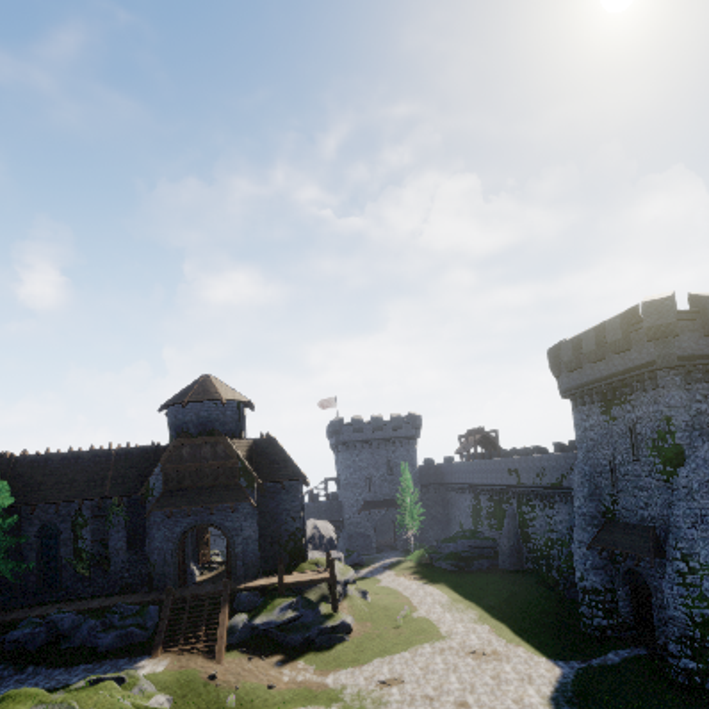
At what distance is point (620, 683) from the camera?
23.0m

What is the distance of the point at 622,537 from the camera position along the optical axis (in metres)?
27.4

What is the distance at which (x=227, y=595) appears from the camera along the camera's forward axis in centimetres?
3219

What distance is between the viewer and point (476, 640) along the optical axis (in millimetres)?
30325

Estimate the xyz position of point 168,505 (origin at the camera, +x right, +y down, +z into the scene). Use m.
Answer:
(-10.99, 9.29, 35.58)

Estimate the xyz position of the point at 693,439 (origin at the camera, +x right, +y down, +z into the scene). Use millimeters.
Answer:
(15506, 3930, 23966)

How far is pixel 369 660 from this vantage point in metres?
29.5

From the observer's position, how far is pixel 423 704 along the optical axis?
23.0 metres

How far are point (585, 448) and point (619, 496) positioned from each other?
4.10 metres

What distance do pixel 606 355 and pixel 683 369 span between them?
15.3 ft

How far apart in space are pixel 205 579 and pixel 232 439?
11463 millimetres

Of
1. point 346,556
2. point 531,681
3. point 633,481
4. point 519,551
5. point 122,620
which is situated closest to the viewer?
point 531,681

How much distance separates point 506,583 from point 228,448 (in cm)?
2500

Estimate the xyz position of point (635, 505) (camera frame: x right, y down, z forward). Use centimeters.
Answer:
(1451, 787, 2727)

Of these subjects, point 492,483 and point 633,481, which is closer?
point 633,481

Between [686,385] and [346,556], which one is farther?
[346,556]

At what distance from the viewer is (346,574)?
126 feet

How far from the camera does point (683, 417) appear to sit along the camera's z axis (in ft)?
79.2

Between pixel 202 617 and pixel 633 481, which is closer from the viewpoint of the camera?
pixel 633 481

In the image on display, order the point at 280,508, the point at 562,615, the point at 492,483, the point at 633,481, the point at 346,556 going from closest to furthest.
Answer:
the point at 633,481
the point at 562,615
the point at 280,508
the point at 492,483
the point at 346,556

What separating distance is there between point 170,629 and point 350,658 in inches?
379

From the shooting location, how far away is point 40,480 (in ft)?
128

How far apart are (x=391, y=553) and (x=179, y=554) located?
37.7 meters
